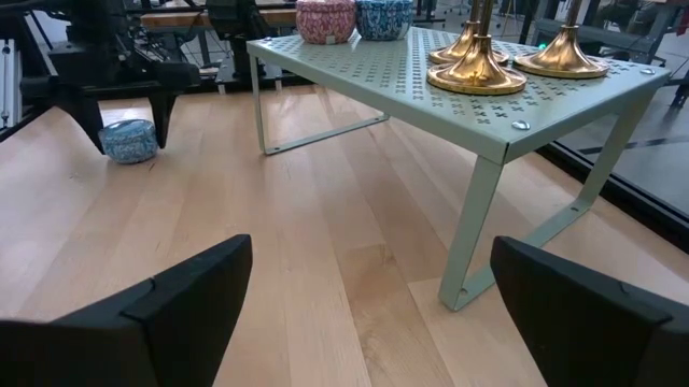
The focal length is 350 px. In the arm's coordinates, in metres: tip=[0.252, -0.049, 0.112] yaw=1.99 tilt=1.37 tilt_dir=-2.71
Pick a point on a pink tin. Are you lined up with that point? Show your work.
Pink tin: pixel (326, 22)
Going straight down, the gripper lands: below the picture
Offset right in the picture ≈ -0.029 m
Offset up in the picture ≈ 0.306 m
Picture right, in the arm's axes = (cos(yaw), sin(yaw)) = (cos(1.99), sin(1.99)) = (-0.407, 0.913)
Picture up, in the arm's axes = (-sin(yaw), cos(yaw)) = (-0.913, -0.407)
Move = offset right × picture right + offset up × picture up = -0.029 × (-0.407, 0.913) + 0.306 × (-0.913, -0.407) = (-0.268, -0.151) m
Target = tip + move = (0.252, -0.049) + (-0.268, -0.151) = (-0.016, -0.200) m
Length of the move = √((-0.268)² + (-0.151)²) = 0.308 m
Lined up (within 0.02 m)? 0.308 ≥ 0.02, so no
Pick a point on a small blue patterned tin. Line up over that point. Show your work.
Small blue patterned tin: pixel (383, 23)
Going straight down, the gripper lands: below the picture
Offset right in the picture ≈ 0.030 m
Offset up in the picture ≈ 0.321 m
Picture right, in the arm's axes = (cos(yaw), sin(yaw)) = (cos(1.99), sin(1.99)) = (-0.407, 0.913)
Picture up, in the arm's axes = (-sin(yaw), cos(yaw)) = (-0.913, -0.407)
Move = offset right × picture right + offset up × picture up = 0.030 × (-0.407, 0.913) + 0.321 × (-0.913, -0.407) = (-0.305, -0.103) m
Target = tip + move = (0.252, -0.049) + (-0.305, -0.103) = (-0.053, -0.152) m
Length of the move = √((-0.305)² + (-0.103)²) = 0.322 m
Lined up already (within 0.02 m)? 0.322 ≥ 0.02, so no
